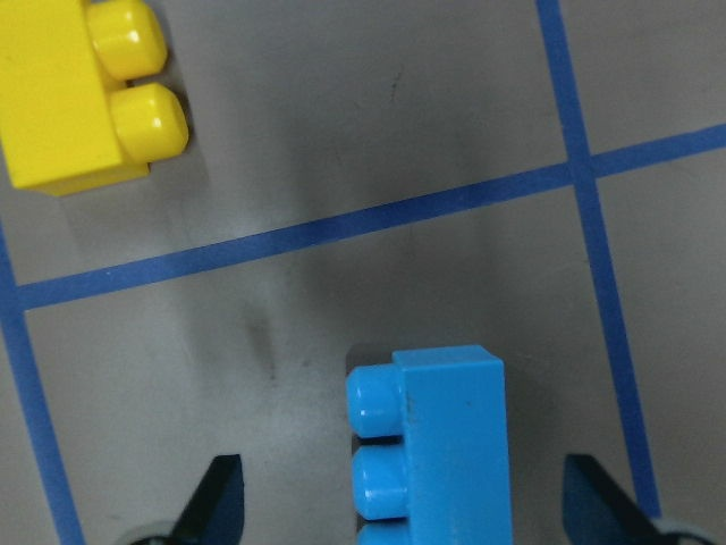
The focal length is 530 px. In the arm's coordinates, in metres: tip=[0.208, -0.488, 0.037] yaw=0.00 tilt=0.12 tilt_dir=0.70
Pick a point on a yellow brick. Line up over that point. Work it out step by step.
Yellow brick: at (81, 98)
Spot straight below the gripper: (391, 426)
Gap right in the picture ~ -0.104 m
Gap up in the picture ~ 0.119 m
Picture right, in the arm's axes = (cos(yaw), sin(yaw)) = (cos(0.00), sin(0.00)) = (1.000, 0.000)
Picture up, in the arm's axes = (-sin(yaw), cos(yaw)) = (0.000, 1.000)
Move = gap right * picture right + gap up * picture up = -0.104 * (1.000, 0.000) + 0.119 * (0.000, 1.000) = (-0.104, 0.119) m
Goal = tip + move = (0.208, -0.488) + (-0.104, 0.119) = (0.104, -0.369) m
Distance to move = sqrt((-0.104)**2 + 0.119**2) = 0.158 m
Lined up before moving (within 0.02 m)? 0.158 >= 0.02, so no
